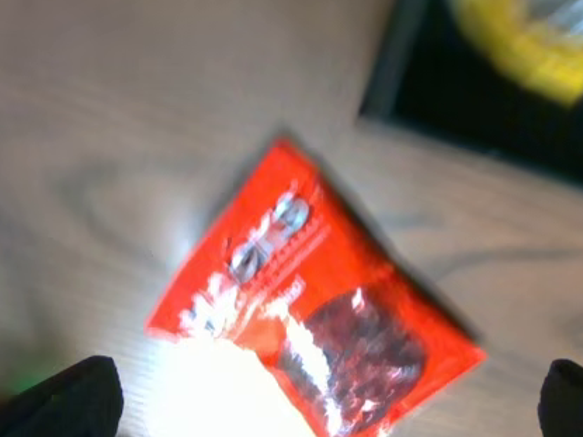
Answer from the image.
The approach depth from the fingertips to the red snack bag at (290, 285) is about 0.12 metres.
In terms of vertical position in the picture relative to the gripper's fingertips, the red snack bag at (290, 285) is further up.
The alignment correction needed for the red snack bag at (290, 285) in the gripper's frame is 0.02 metres to the left and 0.06 metres down.
